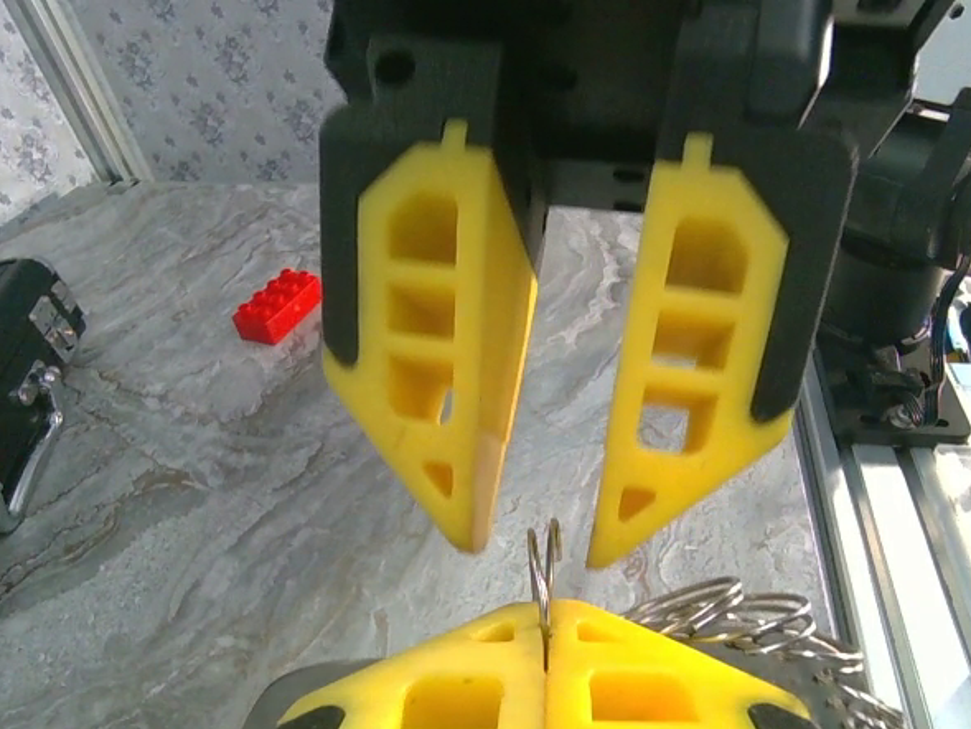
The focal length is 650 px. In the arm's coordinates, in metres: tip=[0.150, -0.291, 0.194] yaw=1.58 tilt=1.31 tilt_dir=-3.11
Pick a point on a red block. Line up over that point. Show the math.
Red block: pixel (277, 309)
Spot straight below the gripper: below the image
Gap right in the image ≈ -0.200 m
Gap up in the image ≈ 0.338 m
Image right, in the arm's axes = (cos(yaw), sin(yaw)) = (cos(1.58), sin(1.58)) = (-0.009, 1.000)
Image up, in the arm's axes = (-sin(yaw), cos(yaw)) = (-1.000, -0.009)
Move = gap right · image right + gap up · image up = -0.200 · (-0.009, 1.000) + 0.338 · (-1.000, -0.009) = (-0.336, -0.203) m
Goal = tip + move = (0.150, -0.291) + (-0.336, -0.203) = (-0.186, -0.494) m
Distance to move = √((-0.336)² + (-0.203)²) = 0.393 m
Lined up already (within 0.02 m)? 0.393 ≥ 0.02, so no
